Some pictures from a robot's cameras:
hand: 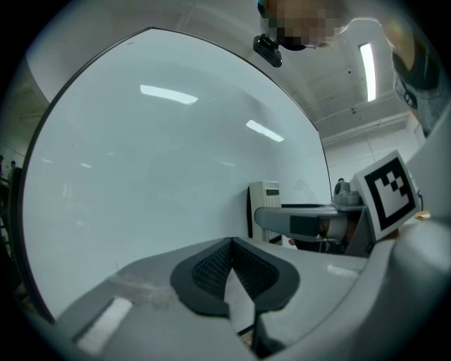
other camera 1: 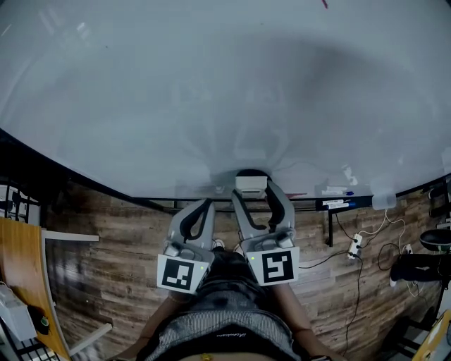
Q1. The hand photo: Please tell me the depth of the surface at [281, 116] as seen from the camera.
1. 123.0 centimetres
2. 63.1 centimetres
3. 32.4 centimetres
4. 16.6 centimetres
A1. 3

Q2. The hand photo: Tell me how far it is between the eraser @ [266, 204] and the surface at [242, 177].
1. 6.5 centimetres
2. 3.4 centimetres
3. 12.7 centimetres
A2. 1

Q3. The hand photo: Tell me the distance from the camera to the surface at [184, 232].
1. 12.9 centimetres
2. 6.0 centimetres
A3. 1

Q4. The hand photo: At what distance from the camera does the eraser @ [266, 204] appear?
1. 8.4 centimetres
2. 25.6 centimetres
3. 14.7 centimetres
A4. 3

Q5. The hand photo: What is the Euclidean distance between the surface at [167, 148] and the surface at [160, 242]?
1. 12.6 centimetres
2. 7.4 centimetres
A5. 1

